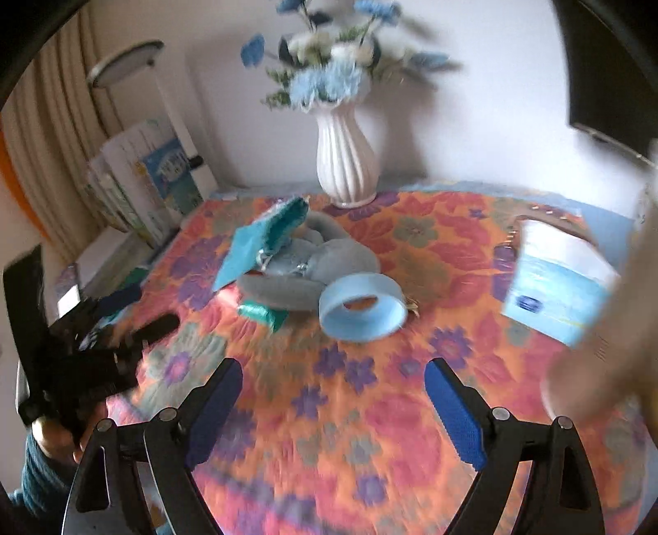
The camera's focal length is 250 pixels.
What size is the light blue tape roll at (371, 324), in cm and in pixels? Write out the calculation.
Actual size ≈ 6.4 cm
Opposite edges: (319, 317), (404, 298)
Apparent size = √((404 − 319)² + (317 − 298)²) = 87 px
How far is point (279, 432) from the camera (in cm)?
17.5
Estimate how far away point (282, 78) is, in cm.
28.7
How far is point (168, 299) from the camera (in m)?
0.328
